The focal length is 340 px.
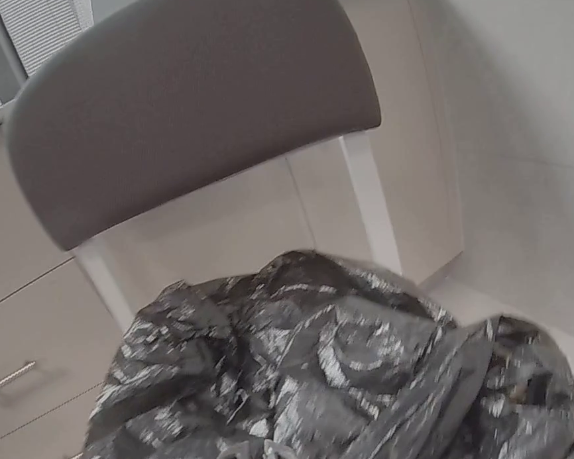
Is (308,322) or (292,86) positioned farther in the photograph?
(292,86)

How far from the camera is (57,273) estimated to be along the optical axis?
0.448 meters

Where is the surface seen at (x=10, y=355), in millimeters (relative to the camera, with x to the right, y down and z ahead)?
(-450, 197, 429)

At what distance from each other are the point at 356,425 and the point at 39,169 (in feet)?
1.255

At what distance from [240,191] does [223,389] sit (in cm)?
34.9

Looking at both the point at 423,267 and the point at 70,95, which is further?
the point at 423,267

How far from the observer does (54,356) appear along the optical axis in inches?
18.35

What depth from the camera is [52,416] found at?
0.481 metres

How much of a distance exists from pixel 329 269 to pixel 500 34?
56.3cm

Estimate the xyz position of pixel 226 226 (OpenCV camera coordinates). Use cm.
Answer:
(-9.9, -0.5, 56.1)

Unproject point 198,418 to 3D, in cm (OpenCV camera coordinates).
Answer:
(-6.8, 14.9, 24.0)

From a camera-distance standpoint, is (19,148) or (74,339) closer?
(19,148)

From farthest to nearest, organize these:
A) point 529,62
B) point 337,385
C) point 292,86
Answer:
point 529,62 → point 292,86 → point 337,385

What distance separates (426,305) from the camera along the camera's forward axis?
0.268 metres

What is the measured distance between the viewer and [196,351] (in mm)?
282

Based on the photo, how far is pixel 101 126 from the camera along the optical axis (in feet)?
1.019

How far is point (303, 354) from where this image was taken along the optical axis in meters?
0.245

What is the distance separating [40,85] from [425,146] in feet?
2.295

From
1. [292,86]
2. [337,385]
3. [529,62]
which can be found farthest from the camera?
[529,62]

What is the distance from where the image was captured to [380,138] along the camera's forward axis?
2.177ft

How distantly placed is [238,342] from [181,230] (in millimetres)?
267

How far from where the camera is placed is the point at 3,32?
63.9 centimetres

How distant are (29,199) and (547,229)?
89.0cm
